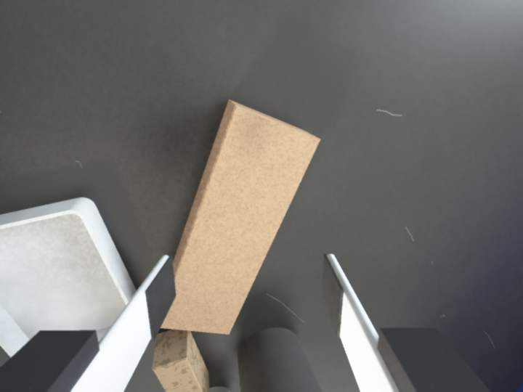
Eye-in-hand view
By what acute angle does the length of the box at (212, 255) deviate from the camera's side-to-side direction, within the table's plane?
67°.
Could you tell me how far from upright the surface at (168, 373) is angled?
90°.
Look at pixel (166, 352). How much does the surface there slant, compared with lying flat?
90°.
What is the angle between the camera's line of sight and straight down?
27°.
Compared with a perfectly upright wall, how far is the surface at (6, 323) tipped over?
0°.
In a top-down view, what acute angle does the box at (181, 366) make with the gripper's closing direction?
80°.
